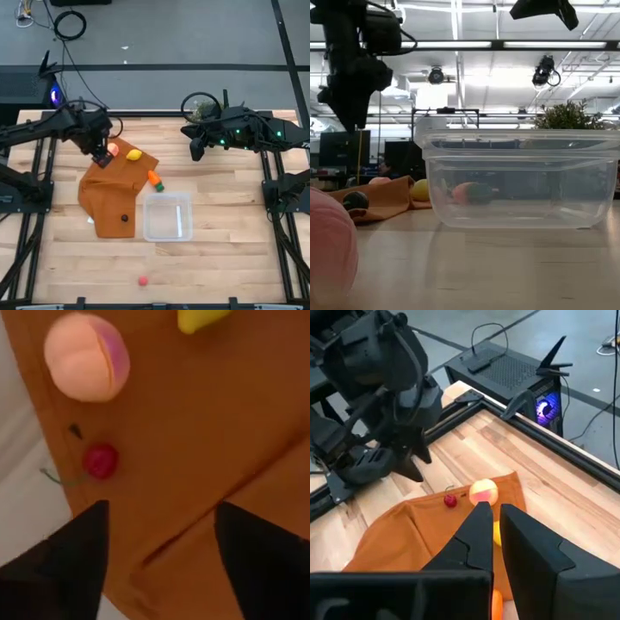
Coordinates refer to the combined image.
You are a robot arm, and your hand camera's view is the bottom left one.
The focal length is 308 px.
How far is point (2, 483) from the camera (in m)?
0.23
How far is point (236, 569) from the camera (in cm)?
8.9
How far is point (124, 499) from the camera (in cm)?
23.3
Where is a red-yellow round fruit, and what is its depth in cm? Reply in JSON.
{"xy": [86, 357], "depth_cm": 17.5}
